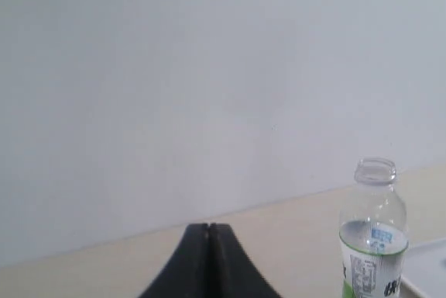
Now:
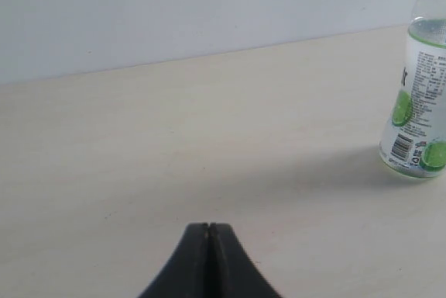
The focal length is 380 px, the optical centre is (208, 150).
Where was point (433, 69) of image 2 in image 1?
[364, 269]
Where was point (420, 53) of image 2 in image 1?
[351, 256]
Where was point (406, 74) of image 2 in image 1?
[345, 268]
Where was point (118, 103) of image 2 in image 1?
[98, 287]
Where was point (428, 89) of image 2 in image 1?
[364, 284]
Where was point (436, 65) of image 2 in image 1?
[364, 266]
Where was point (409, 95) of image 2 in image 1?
[351, 287]
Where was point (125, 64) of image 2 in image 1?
[105, 242]
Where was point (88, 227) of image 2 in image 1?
out of view
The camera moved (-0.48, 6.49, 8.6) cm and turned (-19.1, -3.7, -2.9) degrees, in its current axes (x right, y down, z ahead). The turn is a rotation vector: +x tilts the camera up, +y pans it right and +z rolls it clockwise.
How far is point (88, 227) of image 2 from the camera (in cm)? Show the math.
Match in image 1: out of view, so can't triangulate
Depth by eye: about 36.2 cm
